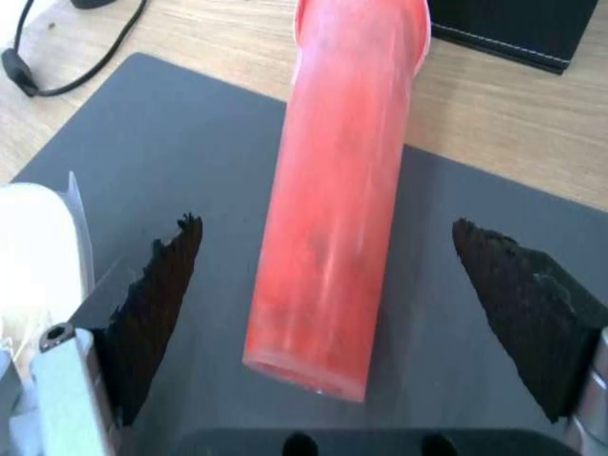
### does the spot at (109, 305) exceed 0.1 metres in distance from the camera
no

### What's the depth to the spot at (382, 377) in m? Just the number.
0.150

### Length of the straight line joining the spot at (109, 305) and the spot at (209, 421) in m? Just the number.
0.099

